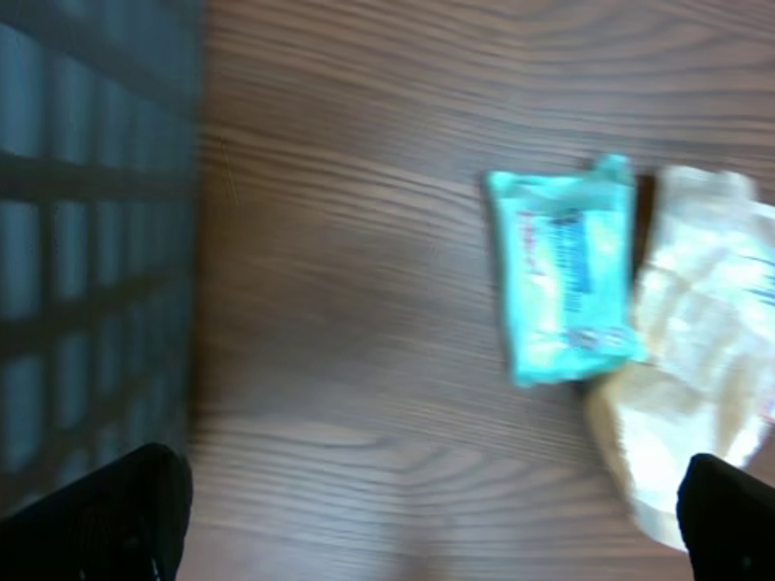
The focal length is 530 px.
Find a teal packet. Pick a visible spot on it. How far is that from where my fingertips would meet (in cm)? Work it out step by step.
Where the fingertips would meet: at (425, 477), depth ≈ 9.5 cm
Teal packet: at (565, 215), depth ≈ 28.7 cm
Forward = object depth - fingertip depth = 28.7 - 9.5 = 19.2 cm
Right of the fingertips ≈ 7.5 cm
Down from the fingertips ≈ -7.6 cm
Total distance = √(forward² + right² + down²) = √(19.2² + 7.5² + (-7.6)²) = 22.0 cm
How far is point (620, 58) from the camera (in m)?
0.30
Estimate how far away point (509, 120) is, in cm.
30.3
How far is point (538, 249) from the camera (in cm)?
29.1
